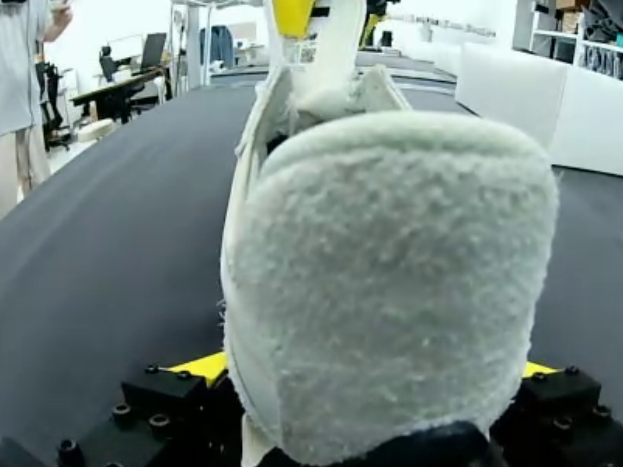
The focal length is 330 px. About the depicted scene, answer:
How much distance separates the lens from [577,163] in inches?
13.06

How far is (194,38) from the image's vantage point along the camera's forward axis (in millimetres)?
1672

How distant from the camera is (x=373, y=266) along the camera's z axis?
52 mm

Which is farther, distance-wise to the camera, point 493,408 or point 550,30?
point 550,30

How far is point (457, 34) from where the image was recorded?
3.194m

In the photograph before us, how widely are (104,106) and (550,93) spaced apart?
394.0 cm

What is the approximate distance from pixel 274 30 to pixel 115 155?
1.028 feet

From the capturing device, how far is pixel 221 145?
0.375 m

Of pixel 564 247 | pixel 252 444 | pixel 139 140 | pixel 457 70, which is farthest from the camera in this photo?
pixel 457 70

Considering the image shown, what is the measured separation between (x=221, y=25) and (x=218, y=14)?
539mm

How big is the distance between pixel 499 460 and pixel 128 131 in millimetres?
611

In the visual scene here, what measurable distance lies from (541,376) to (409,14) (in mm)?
4138

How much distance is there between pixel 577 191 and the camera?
0.278 metres

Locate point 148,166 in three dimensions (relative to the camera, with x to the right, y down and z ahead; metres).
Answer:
(-0.185, -0.073, 0.329)

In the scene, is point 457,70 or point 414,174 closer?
point 414,174

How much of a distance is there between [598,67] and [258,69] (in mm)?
3520

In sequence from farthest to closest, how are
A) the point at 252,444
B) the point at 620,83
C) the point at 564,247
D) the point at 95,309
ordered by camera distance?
1. the point at 620,83
2. the point at 564,247
3. the point at 95,309
4. the point at 252,444

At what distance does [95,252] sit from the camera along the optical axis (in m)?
0.203

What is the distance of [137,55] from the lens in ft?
12.778

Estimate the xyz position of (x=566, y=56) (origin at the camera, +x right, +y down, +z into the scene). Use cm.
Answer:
(336.8, -250.3, 295.4)

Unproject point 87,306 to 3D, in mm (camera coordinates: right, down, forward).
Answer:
(-137, 42, 160)

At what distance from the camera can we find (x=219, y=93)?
0.701 meters

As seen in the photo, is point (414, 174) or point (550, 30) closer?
point (414, 174)
